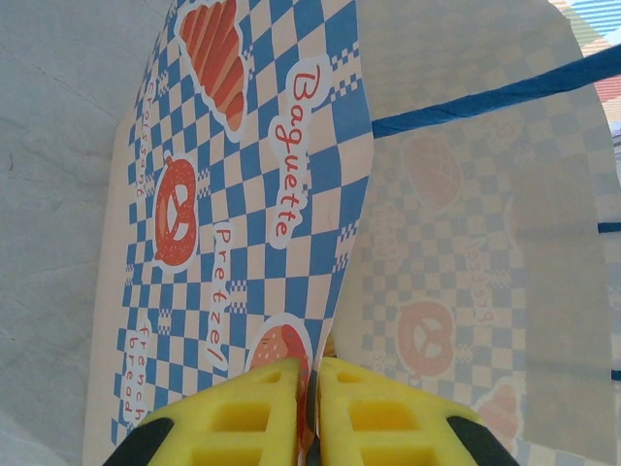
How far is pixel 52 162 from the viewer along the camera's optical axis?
0.293 m

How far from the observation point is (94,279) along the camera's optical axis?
298 millimetres

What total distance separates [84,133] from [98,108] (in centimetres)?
2.5

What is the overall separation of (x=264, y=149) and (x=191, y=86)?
0.209ft

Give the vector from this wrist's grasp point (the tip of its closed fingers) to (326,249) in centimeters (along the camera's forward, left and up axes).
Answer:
(0.4, -0.5, 3.1)

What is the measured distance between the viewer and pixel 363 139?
0.090m

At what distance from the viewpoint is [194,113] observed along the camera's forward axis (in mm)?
158

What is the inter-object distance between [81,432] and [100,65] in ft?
0.962

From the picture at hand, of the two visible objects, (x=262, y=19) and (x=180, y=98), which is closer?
(x=262, y=19)

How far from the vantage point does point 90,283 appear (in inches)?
11.64

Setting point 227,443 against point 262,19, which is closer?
point 227,443

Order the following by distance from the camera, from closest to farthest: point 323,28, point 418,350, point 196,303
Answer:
point 323,28
point 196,303
point 418,350

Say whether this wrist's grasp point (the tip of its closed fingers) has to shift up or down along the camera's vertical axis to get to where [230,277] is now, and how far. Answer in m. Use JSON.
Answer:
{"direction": "up", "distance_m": 0.020}

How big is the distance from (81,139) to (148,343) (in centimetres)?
20.6

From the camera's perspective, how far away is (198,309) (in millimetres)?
152

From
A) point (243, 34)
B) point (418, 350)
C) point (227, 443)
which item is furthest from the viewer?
point (418, 350)

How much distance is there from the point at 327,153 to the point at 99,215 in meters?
0.269

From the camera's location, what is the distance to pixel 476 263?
246mm

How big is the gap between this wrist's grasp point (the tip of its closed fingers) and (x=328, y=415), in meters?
0.029

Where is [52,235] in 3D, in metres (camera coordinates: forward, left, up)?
(0.286, 0.191, -0.001)

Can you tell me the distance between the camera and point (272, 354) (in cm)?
11.2

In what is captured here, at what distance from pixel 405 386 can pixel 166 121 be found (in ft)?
0.535

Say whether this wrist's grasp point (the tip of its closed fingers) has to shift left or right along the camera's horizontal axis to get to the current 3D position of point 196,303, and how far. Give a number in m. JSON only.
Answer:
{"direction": "left", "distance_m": 0.045}

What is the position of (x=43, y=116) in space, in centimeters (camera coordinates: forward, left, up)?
(29.4, 20.4, 9.1)

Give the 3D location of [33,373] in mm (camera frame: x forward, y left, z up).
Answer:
(269, 194, -99)

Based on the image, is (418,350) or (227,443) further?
(418,350)

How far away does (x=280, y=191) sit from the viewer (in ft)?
0.375
